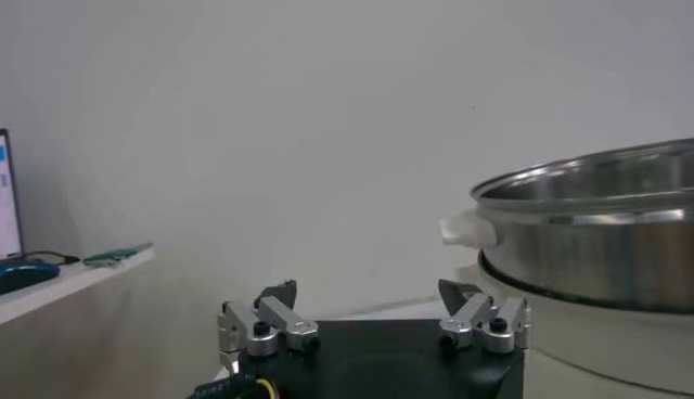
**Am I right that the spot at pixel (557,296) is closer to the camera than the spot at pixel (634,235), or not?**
no

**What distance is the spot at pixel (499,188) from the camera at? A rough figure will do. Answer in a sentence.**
In this image, the depth of the spot at pixel (499,188) is roughly 41 cm.

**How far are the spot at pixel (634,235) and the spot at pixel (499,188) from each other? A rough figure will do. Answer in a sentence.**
Between the spot at pixel (634,235) and the spot at pixel (499,188), the distance is 20 cm.

